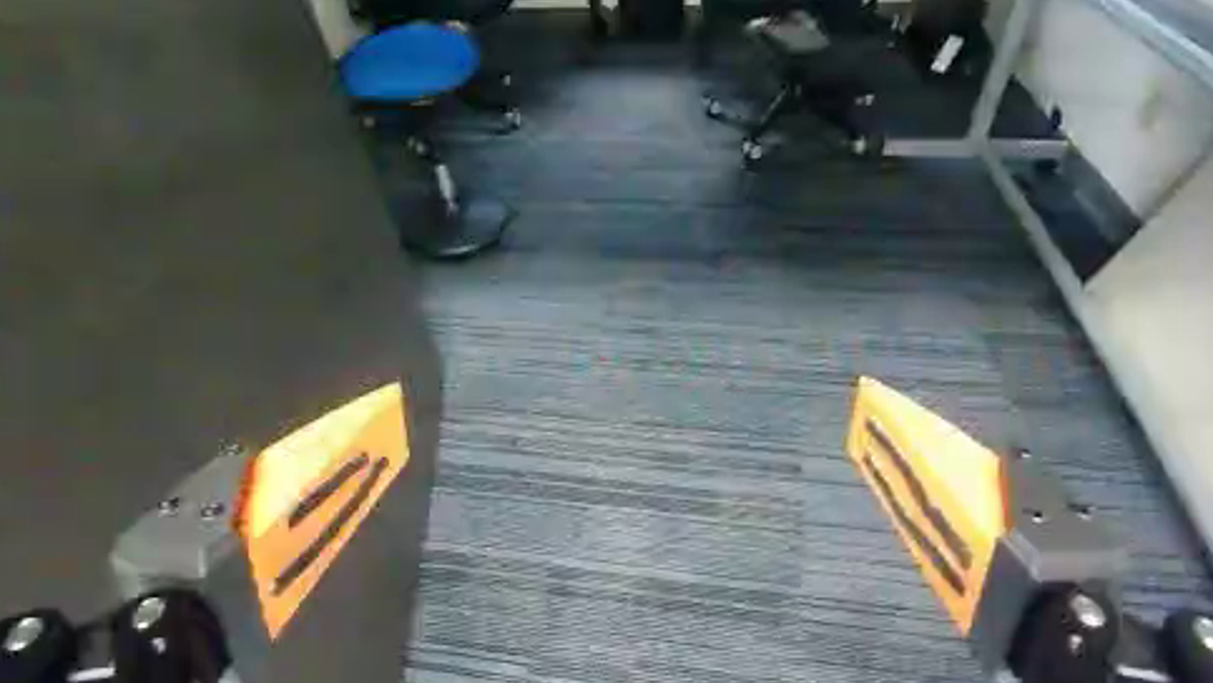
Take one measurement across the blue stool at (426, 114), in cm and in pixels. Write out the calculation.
Physical size ≈ 59.7 cm
Opposite edges: (397, 27), (472, 253)
Size in pixels = √((472 - 397)² + (253 - 27)²) = 238 px
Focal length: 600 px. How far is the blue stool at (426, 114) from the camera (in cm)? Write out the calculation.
Depth = focal length × physical size / size in pixels = 600 × 59.7 / 238 = 150.5 cm
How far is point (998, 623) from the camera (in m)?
0.114
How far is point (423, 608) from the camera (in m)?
0.981
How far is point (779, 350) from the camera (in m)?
1.357
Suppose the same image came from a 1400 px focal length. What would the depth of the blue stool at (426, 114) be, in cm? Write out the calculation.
Depth = focal length × physical size / size in pixels = 1400 × 59.7 / 238 = 351.2 cm
